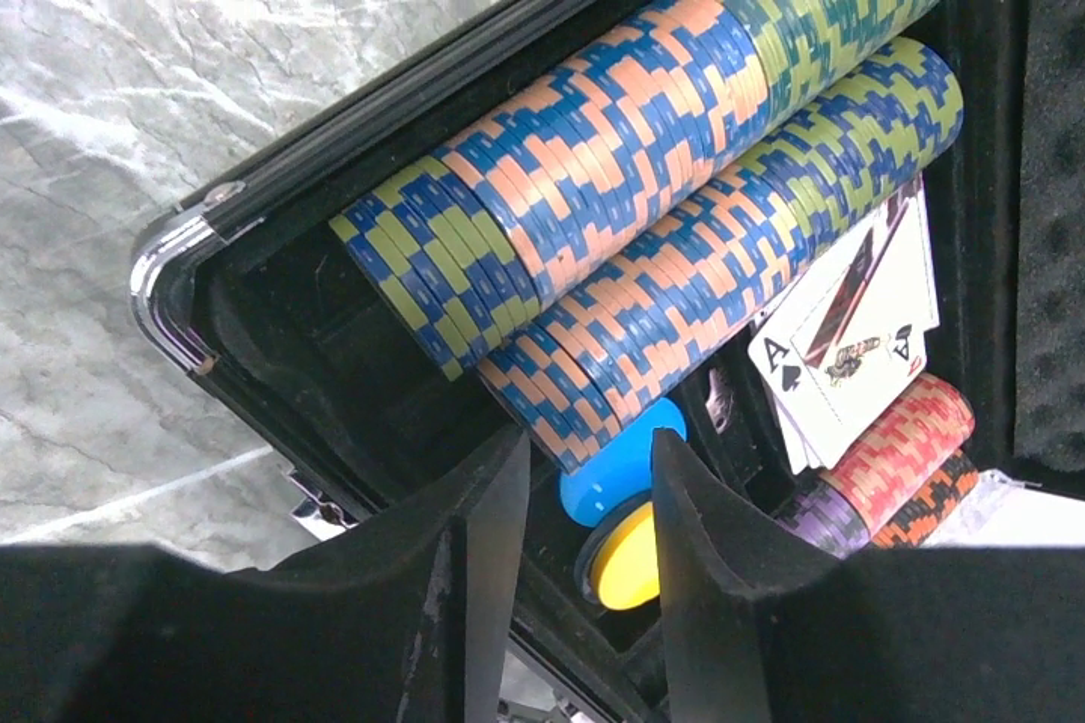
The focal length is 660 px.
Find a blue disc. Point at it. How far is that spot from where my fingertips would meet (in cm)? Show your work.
Where the fingertips would meet: pixel (586, 440), depth ≈ 14.9 cm
Blue disc: pixel (615, 475), depth ≈ 21.2 cm
Forward = object depth - fingertip depth = 21.2 - 14.9 = 6.3 cm
Right of the fingertips ≈ 0.7 cm
Down from the fingertips ≈ 1.9 cm
Distance = sqrt(forward^2 + right^2 + down^2) = sqrt(6.3^2 + 0.7^2 + 1.9^2) = 6.6 cm
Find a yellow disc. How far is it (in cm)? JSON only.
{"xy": [624, 568], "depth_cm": 21.9}
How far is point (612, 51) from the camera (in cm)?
13.1
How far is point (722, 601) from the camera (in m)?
0.052
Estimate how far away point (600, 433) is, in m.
0.153
